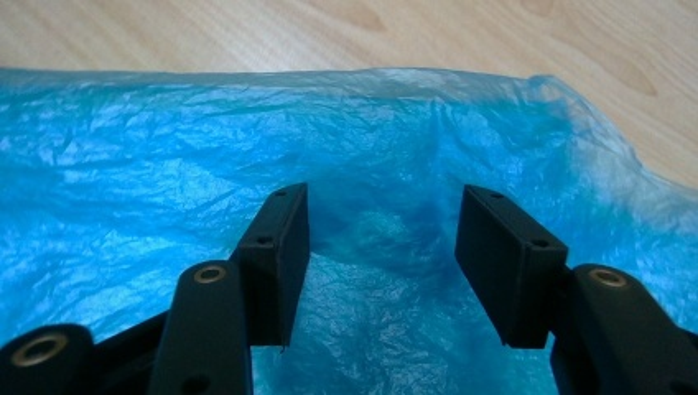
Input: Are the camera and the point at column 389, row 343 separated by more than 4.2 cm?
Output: Yes.
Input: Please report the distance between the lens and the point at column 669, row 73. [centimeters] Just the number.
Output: 14
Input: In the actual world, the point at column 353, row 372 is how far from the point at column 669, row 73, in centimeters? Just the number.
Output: 17
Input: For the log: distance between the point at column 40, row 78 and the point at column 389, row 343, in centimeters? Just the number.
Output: 14
